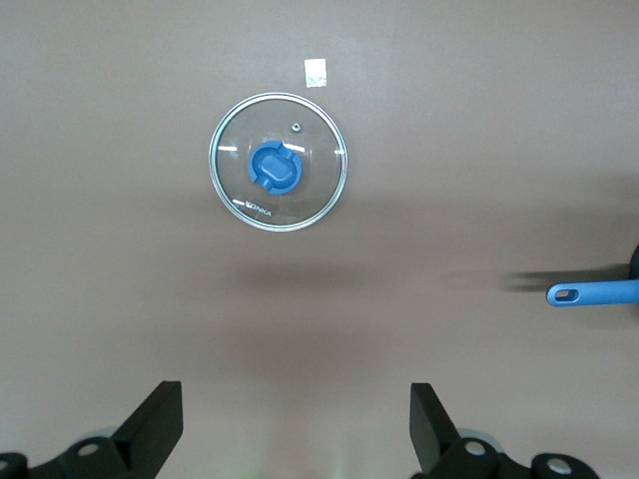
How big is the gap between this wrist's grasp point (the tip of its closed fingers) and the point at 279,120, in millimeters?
378

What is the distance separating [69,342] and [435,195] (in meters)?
0.554

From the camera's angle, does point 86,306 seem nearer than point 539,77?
No

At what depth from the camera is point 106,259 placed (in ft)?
1.697

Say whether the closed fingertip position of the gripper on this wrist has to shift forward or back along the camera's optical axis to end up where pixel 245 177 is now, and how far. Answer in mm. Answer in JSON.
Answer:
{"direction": "forward", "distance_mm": 327}

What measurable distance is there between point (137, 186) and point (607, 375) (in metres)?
0.739

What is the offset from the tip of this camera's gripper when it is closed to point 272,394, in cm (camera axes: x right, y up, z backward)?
(-6.6, -16.7, -42.1)

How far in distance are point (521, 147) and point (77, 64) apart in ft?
1.806

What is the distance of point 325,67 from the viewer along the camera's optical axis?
45.9 centimetres

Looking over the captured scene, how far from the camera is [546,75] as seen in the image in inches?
18.44

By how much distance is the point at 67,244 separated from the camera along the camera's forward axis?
510 millimetres

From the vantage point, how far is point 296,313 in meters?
0.548

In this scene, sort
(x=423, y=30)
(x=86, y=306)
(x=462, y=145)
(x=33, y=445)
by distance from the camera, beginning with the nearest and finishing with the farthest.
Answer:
1. (x=423, y=30)
2. (x=462, y=145)
3. (x=86, y=306)
4. (x=33, y=445)

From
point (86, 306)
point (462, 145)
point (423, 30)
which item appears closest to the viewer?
point (423, 30)

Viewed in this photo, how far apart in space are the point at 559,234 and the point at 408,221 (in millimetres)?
211

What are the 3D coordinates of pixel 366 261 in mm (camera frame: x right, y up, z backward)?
(60, -25, -529)

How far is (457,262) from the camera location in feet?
1.752

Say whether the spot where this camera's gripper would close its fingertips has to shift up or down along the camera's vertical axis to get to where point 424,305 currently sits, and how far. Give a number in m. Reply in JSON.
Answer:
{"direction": "down", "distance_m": 0.026}

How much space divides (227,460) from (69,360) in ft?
0.939

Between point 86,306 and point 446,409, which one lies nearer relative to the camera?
point 86,306

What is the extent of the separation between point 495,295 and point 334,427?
31.8cm

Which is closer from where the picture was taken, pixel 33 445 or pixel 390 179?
pixel 390 179

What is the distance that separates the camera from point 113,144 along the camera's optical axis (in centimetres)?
47.6

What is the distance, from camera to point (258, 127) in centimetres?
47.5

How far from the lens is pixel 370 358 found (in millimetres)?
573

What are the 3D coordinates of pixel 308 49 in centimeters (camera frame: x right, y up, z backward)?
(-1.7, 22.9, -45.3)

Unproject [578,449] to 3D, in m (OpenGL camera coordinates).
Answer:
(0.422, -0.339, -0.632)
